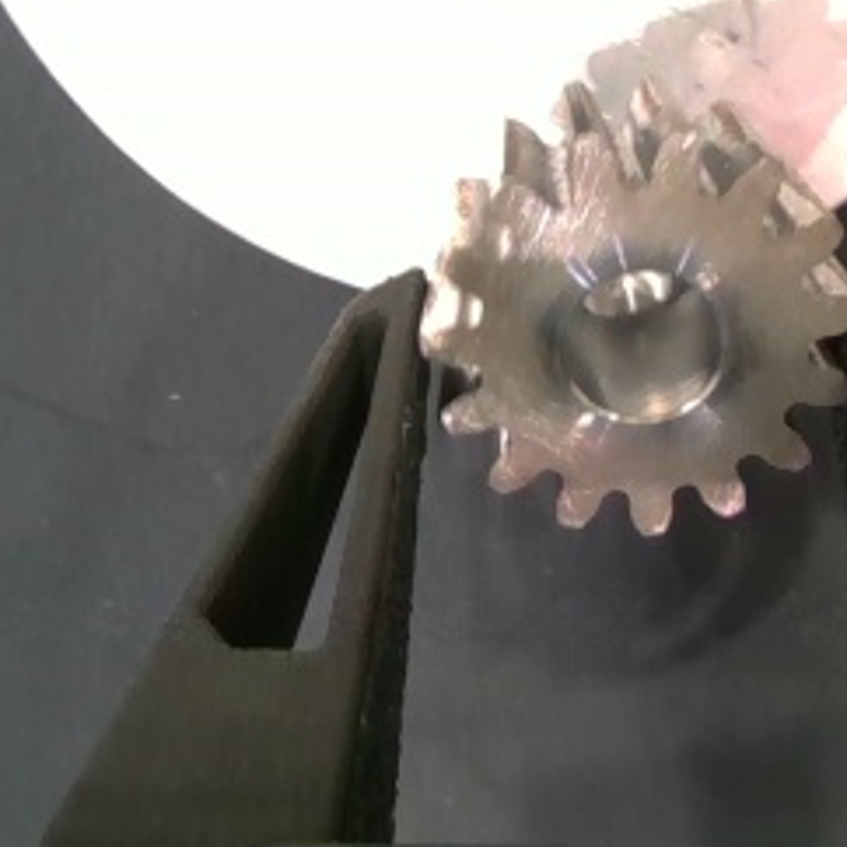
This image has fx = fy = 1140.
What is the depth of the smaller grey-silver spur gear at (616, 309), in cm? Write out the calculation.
True size ≈ 3.8 cm
Endpoints: (436, 273), (821, 350)
Size in the image = √((821 - 436)² + (350 - 273)²) = 393 px
Distance = focal length · true size / size in the image = 1140 · 3.8 / 393 = 11.0 cm
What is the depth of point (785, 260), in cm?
10.8
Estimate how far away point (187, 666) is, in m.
0.075
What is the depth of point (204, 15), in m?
0.139
